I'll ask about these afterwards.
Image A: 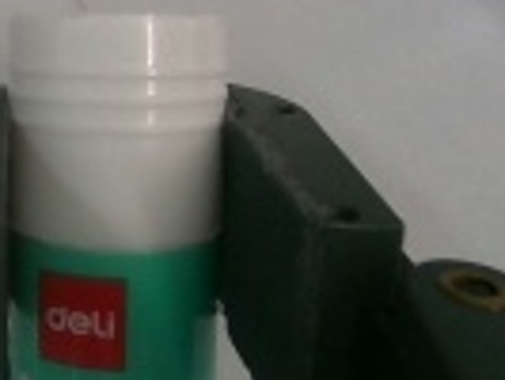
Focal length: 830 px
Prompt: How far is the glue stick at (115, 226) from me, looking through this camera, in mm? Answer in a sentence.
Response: Measured from the camera, the glue stick at (115, 226) is 78 mm away.

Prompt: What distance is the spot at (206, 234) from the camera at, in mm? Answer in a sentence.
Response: From the viewpoint of this photo, the spot at (206, 234) is 85 mm away.

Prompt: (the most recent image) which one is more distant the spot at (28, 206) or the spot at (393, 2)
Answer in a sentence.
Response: When the spot at (28, 206) and the spot at (393, 2) are compared by camera distance, the farther is the spot at (393, 2).

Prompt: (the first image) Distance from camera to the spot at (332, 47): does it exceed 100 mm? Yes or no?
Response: Yes.

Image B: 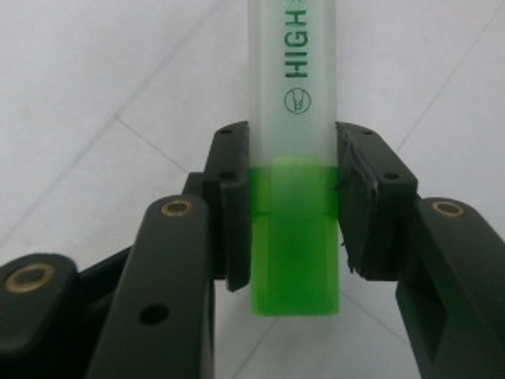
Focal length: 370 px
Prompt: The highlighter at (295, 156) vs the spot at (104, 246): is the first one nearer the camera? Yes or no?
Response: Yes.

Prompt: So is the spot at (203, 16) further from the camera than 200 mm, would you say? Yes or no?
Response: No.

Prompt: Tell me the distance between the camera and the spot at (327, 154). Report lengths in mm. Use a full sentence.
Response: The distance from the camera to the spot at (327, 154) comes out to 91 mm.

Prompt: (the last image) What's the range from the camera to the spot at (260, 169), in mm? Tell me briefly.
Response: The camera depth at the spot at (260, 169) is 90 mm.

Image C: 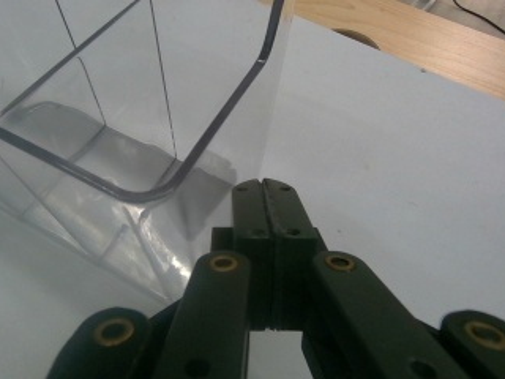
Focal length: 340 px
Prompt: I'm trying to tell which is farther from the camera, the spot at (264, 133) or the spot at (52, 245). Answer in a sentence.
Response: Comparing the spot at (264, 133) with the spot at (52, 245), the object at greater depth is the spot at (264, 133).

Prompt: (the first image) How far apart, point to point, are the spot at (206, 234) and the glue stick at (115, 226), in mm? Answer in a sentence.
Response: Going straight from the spot at (206, 234) to the glue stick at (115, 226) covers 11 mm.

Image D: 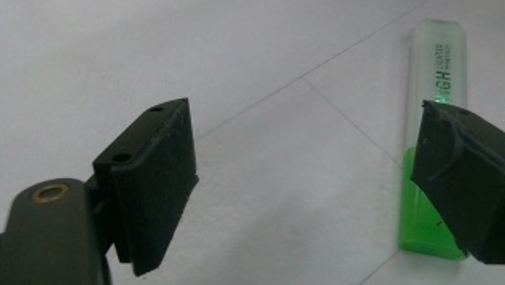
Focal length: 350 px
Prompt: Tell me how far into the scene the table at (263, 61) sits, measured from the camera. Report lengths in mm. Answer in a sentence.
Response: From the look of it, the table at (263, 61) is 188 mm from the camera.

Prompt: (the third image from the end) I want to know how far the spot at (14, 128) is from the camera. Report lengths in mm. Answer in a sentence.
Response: The estimated depth of the spot at (14, 128) from the camera is 143 mm.

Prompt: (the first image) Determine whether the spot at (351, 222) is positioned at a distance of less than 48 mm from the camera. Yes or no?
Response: No.

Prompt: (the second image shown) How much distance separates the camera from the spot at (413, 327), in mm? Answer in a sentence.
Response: Along the camera's viewing axis, the spot at (413, 327) is 76 mm out.

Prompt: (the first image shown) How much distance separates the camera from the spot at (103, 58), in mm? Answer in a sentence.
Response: The distance between the lens and the spot at (103, 58) is 77 mm.

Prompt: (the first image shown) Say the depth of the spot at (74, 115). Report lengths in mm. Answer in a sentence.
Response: The camera is separated from the spot at (74, 115) by 77 mm.

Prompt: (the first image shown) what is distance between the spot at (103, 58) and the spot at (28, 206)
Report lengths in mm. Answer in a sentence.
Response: The straight-line distance between the spot at (103, 58) and the spot at (28, 206) is 17 mm.

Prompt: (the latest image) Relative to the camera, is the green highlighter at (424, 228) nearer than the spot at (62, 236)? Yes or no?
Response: No.

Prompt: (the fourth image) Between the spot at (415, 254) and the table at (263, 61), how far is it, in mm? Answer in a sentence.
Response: The direct distance between the table at (263, 61) and the spot at (415, 254) works out to 120 mm.

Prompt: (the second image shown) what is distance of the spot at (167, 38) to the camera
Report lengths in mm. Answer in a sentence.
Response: The camera is separated from the spot at (167, 38) by 148 mm.

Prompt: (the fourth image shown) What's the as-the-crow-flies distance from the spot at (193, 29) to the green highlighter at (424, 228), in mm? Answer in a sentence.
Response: distance from the spot at (193, 29) to the green highlighter at (424, 228) is roughly 164 mm

